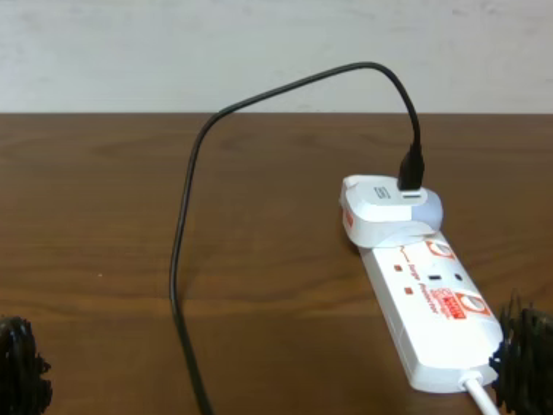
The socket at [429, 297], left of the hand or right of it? Right
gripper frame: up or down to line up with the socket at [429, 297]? Down
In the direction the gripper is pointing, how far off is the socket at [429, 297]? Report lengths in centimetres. 17.8 cm
